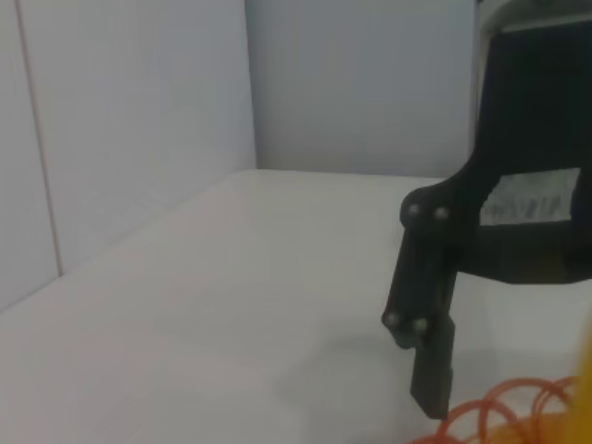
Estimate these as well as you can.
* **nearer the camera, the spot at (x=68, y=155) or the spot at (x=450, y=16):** The spot at (x=68, y=155)
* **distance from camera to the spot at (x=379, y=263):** 66.1 cm
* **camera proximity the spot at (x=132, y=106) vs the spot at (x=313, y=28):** The spot at (x=132, y=106)
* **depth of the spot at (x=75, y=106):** 66.2 cm
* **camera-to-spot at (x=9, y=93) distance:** 59.7 cm
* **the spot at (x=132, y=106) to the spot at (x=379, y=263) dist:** 24.6 cm
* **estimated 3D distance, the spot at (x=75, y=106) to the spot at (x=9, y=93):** 7.2 cm
